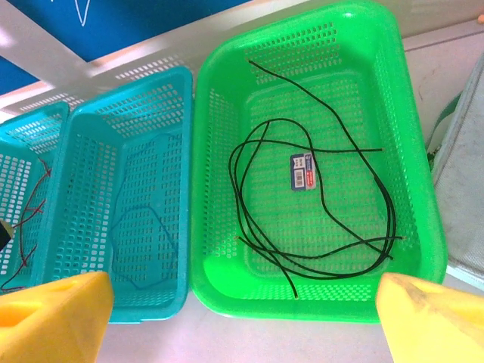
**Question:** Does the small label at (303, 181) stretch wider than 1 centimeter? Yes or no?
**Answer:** yes

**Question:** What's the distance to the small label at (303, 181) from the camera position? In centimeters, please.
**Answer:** 41.8

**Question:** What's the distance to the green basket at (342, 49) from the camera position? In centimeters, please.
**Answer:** 41.8

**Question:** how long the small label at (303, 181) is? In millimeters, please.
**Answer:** 52

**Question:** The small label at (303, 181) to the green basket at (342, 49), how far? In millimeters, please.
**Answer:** 195

